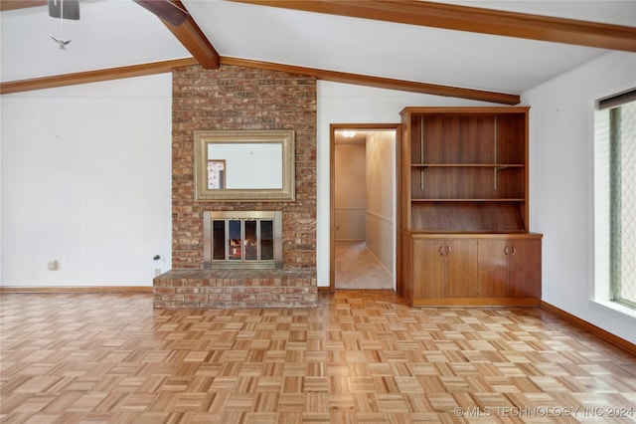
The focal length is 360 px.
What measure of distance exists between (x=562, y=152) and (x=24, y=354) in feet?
16.8

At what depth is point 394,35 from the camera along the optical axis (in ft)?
10.3

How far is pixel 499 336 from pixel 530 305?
3.78 feet

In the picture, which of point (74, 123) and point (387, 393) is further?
point (74, 123)

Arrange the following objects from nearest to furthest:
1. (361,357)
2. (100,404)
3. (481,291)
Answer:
(100,404), (361,357), (481,291)

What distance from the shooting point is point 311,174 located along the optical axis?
14.8 feet

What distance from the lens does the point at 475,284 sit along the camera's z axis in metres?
3.94

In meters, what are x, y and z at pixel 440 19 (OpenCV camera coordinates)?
(0.86, -1.35, 2.51)

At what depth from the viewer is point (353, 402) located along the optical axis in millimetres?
2102

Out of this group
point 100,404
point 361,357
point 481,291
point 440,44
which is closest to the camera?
point 100,404

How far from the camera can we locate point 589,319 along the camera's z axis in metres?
3.24

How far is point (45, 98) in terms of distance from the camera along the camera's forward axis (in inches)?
182

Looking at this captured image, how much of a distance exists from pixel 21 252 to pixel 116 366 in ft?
10.6

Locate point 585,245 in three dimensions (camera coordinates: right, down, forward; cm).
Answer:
(247, 31, 330)

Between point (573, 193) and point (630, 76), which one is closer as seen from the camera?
point (630, 76)

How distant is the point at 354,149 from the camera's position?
31.4ft

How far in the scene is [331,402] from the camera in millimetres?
2102

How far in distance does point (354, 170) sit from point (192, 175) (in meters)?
5.75

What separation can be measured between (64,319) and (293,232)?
2.55 m

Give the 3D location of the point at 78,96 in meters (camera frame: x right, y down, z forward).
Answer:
(-3.10, -1.50, 4.62)

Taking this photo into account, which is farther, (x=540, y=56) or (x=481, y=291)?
(x=481, y=291)

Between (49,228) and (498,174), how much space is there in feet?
18.9

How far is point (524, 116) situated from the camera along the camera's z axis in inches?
167
